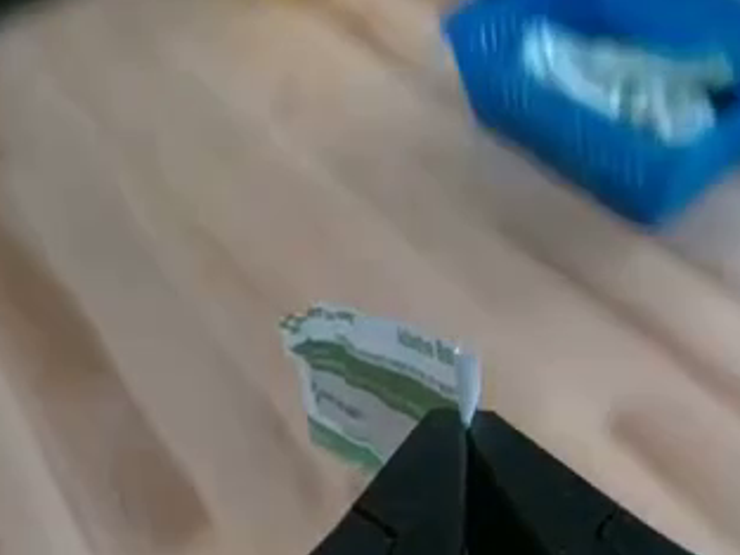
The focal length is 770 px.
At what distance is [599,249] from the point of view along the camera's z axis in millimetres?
348

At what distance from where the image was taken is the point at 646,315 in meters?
0.320

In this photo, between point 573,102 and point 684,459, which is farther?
point 573,102

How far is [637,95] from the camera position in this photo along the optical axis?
14.09 inches

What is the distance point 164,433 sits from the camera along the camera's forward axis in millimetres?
315

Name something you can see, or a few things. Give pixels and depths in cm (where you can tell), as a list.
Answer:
- blue bin (639,72): 37.7 cm
- green-and-white strip (377,383)

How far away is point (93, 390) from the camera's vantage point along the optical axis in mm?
335

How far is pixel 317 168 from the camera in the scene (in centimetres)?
41.4

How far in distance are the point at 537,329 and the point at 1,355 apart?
244 millimetres

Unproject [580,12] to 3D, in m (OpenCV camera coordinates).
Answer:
(0.118, -0.147, 0.428)

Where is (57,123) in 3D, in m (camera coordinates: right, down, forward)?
(-0.189, -0.093, 0.474)

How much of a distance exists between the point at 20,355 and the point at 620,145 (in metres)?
0.284

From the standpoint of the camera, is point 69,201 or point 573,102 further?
point 69,201

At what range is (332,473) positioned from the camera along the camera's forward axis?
292 millimetres

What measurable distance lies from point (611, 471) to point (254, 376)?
15.0 centimetres

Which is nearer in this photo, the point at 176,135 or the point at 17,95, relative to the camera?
the point at 176,135

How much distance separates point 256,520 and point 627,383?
15.4 cm

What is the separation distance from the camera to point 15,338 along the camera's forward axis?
362 mm
